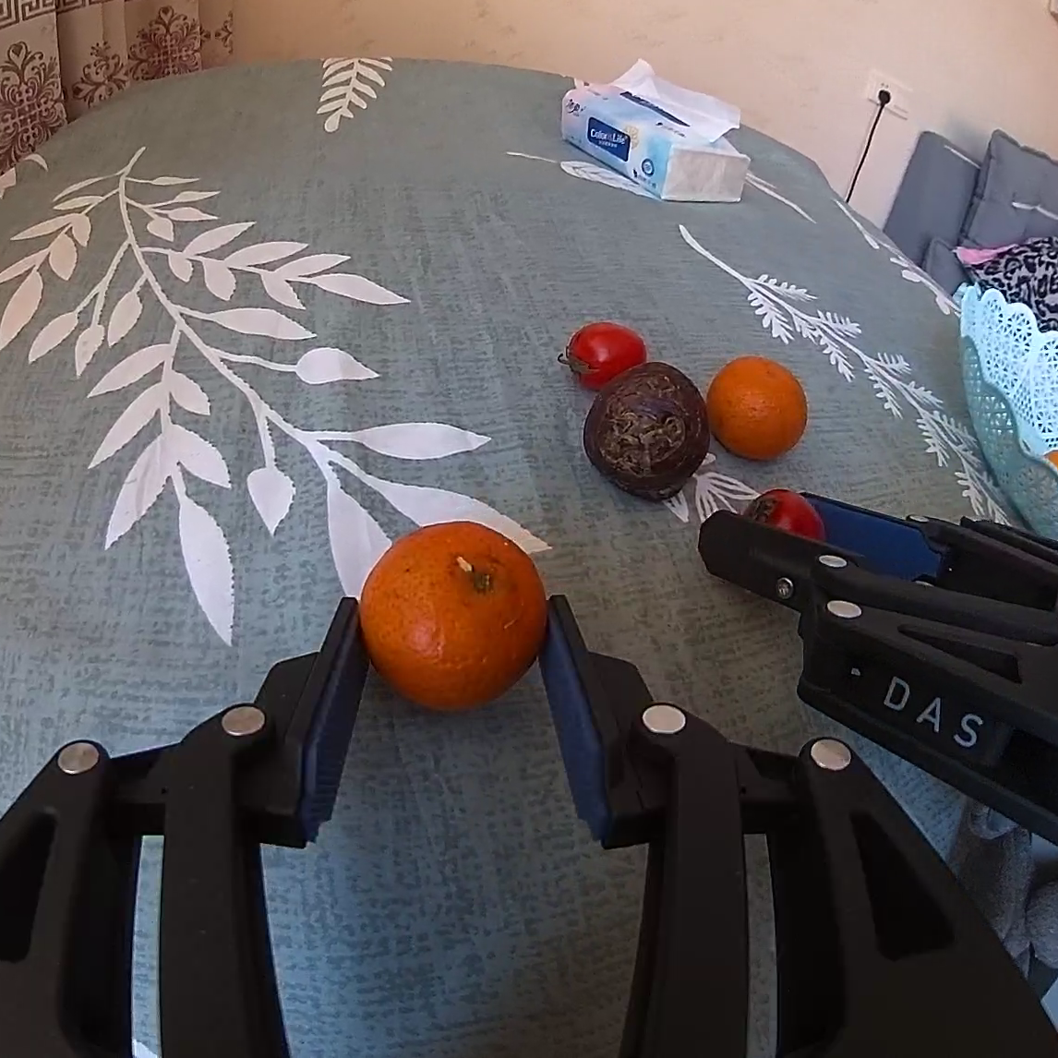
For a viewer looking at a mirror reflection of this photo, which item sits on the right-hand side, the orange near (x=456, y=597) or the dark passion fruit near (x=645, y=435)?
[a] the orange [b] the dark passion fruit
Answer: a
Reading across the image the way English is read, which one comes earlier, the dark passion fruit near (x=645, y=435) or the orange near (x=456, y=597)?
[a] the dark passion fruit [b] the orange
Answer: b
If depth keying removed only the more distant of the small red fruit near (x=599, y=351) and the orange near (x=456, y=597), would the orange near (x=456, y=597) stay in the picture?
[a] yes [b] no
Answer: a
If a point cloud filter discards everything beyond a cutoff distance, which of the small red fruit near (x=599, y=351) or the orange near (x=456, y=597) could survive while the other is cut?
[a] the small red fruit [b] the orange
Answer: b
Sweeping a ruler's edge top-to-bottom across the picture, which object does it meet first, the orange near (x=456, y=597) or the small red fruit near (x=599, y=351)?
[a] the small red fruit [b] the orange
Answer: a
